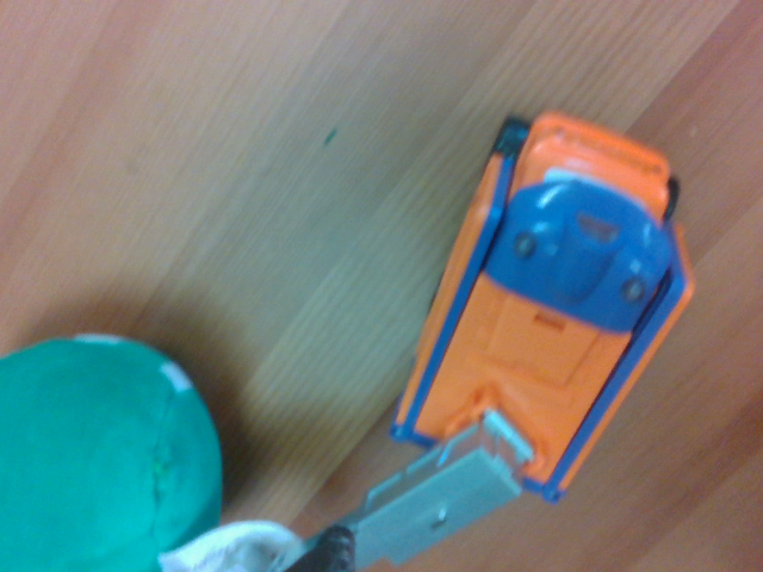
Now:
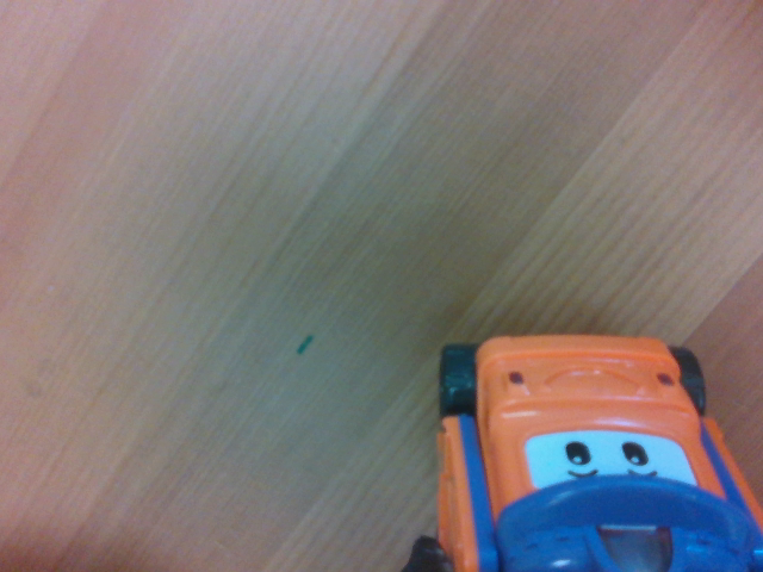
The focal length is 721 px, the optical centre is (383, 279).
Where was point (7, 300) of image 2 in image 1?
[113, 97]
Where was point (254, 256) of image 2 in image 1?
[292, 66]
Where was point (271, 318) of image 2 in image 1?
[304, 117]
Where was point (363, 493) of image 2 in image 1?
[370, 260]
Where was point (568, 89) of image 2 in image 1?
out of view
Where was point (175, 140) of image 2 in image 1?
out of view
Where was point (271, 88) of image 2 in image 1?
out of view
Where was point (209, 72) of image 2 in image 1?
out of view
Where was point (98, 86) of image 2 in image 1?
out of view
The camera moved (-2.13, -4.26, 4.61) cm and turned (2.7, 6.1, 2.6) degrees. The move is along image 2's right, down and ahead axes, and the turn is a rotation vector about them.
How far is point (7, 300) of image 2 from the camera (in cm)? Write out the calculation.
In image 1: (113, 97)
Lens distortion: small
With the camera's turn undone = (113, 97) rotated by (-2.7, -6.1, -2.6) degrees = (17, 140)
Parallax in y = 140 - 300 = -160 px
Pixels from centre = 140 - 279 = -139 px
Depth = (focal length * move down - pixels from centre * move ahead) / parallax = (721 * (-4.26) - (-139) * 4.61) / (-160) = (-3071.46 - (-640.79)) / (-160) = -2430.67 / (-160) = 15.2 cm
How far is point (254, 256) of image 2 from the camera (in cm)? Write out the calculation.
In image 1: (292, 66)
Lens distortion: small
With the camera's turn undone = (292, 66) rotated by (-2.7, -6.1, -2.6) degrees = (205, 105)
Parallax in y = 105 - 256 = -151 px
Pixels from centre = 105 - 279 = -174 px
Depth = (focal length * move down - pixels from centre * move ahead) / parallax = (721 * (-4.26) - (-174) * 4.61) / (-151) = (-3071.46 - (-802.14)) / (-151) = -2269.32 / (-151) = 15.0 cm
